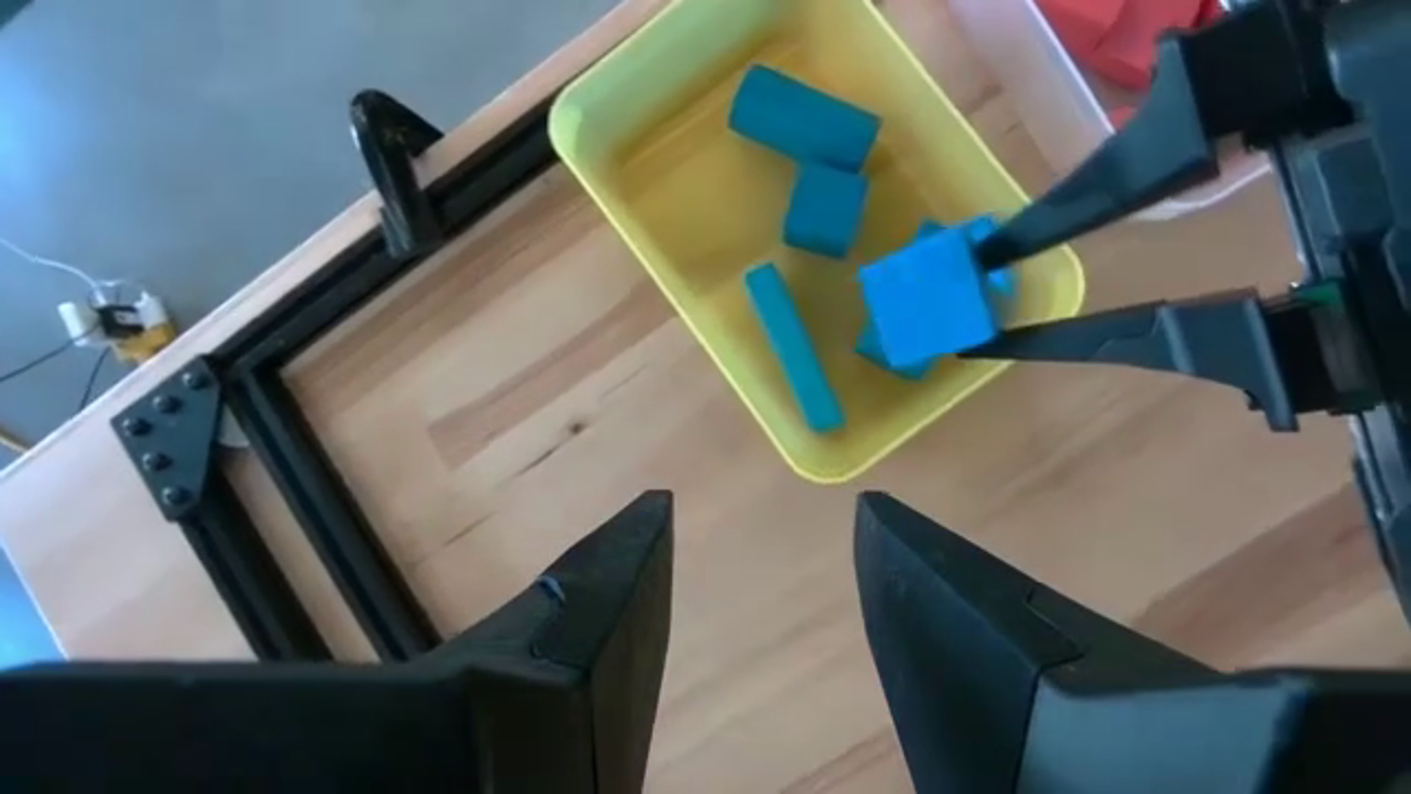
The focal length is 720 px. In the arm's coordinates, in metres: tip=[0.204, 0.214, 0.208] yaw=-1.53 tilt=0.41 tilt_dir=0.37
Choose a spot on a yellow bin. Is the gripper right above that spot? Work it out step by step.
Yellow bin: pixel (660, 221)
Going straight down, the gripper lands at: (799, 471)
Offset right in the image ≈ -0.064 m
Offset up in the image ≈ 0.112 m
Image right, in the arm's axes = (cos(yaw), sin(yaw)) = (cos(-1.53), sin(-1.53)) = (0.041, -0.999)
Image up, in the arm's axes = (-sin(yaw), cos(yaw)) = (0.999, 0.041)
Move = offset right · image right + offset up · image up = -0.064 · (0.041, -0.999) + 0.112 · (0.999, 0.041) = (0.109, 0.069) m
New position = tip + move = (0.204, 0.214) + (0.109, 0.069) = (0.313, 0.283) m
Distance to move = √(0.109² + 0.069²) = 0.129 m
Lined up (within 0.02 m)? 0.129 ≥ 0.02, so no
